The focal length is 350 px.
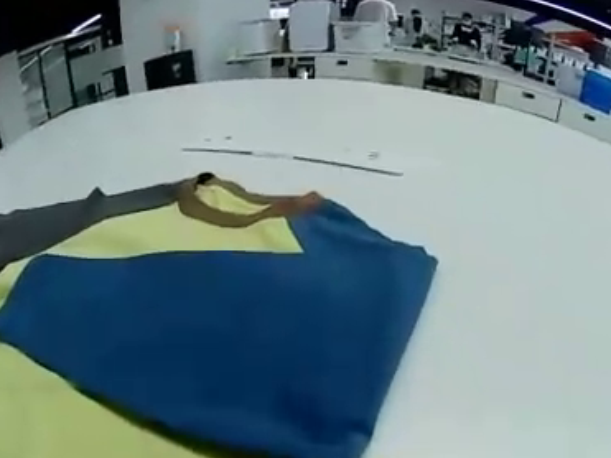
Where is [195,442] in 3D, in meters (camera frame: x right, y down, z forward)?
(-0.049, 0.086, 0.120)

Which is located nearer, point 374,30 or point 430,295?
point 430,295

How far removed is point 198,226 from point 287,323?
13.2 cm

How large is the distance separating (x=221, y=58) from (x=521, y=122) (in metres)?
2.50

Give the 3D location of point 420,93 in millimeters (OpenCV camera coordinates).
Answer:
(271, -350, 790)

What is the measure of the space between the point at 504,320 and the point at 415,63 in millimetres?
2204

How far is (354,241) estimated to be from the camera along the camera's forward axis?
0.23 metres

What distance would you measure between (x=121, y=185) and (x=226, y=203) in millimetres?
176

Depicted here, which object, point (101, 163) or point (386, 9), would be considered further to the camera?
point (386, 9)

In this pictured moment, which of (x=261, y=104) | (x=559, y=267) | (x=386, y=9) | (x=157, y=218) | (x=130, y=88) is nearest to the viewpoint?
(x=559, y=267)

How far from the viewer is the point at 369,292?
0.19 m

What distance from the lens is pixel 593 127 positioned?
1.55m

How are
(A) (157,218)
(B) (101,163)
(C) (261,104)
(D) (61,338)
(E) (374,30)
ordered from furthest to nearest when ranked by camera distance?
(E) (374,30), (C) (261,104), (B) (101,163), (A) (157,218), (D) (61,338)

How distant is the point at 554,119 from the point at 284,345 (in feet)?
7.45

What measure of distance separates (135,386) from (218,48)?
2.87 meters

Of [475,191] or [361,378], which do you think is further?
[475,191]

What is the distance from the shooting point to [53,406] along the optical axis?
133mm

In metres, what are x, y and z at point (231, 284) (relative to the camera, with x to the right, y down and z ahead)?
(-0.043, 0.031, 0.196)

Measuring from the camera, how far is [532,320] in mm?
169

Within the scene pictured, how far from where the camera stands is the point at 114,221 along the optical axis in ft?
0.93

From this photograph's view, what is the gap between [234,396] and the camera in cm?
13.6

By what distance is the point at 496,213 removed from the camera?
0.915 ft

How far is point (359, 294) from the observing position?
7.37 inches
